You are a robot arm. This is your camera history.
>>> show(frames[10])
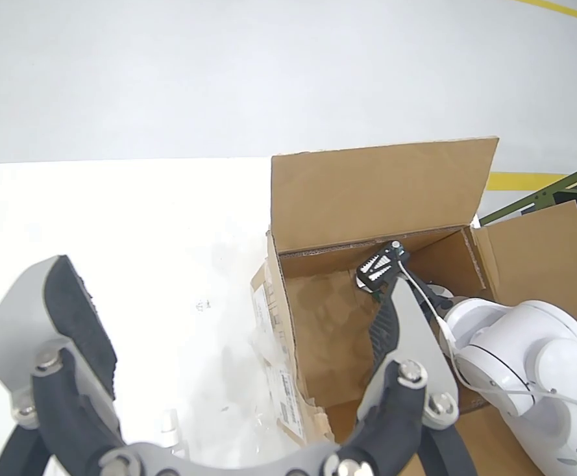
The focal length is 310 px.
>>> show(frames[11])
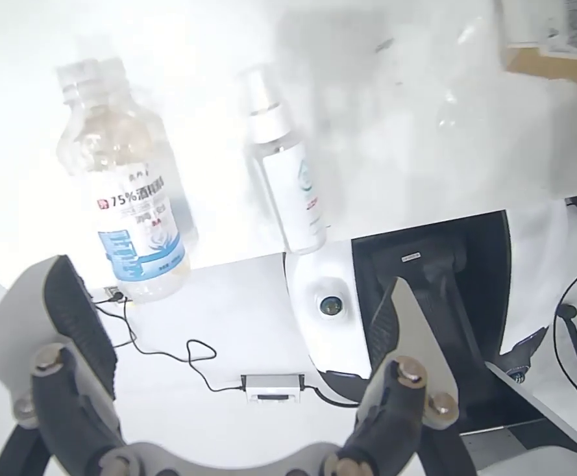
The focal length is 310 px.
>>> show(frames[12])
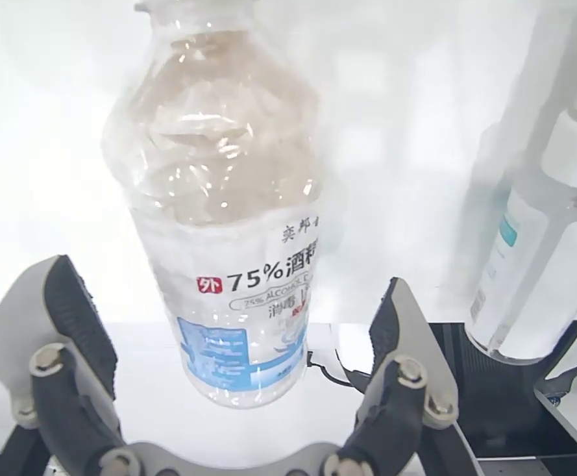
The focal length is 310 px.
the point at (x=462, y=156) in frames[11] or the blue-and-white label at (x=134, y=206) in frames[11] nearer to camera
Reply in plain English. The blue-and-white label at (x=134, y=206) in frames[11] is nearer.
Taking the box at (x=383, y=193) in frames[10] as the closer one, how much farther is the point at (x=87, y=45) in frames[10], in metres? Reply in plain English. I'd say 0.93 metres.
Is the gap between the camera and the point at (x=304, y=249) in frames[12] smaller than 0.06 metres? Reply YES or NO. NO
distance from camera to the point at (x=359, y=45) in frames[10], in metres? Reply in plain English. About 1.75 metres.
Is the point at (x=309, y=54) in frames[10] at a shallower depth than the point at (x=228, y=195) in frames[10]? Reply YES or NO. NO
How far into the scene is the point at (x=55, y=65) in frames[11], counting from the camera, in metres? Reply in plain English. It's about 0.21 metres away.
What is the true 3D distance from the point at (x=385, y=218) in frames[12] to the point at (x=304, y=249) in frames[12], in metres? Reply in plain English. My estimate is 0.07 metres.
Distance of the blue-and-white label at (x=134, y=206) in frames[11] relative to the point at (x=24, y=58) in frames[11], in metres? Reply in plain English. Just about 0.14 metres.
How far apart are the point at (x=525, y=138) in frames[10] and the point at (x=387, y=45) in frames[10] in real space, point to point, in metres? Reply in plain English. Approximately 0.89 metres.
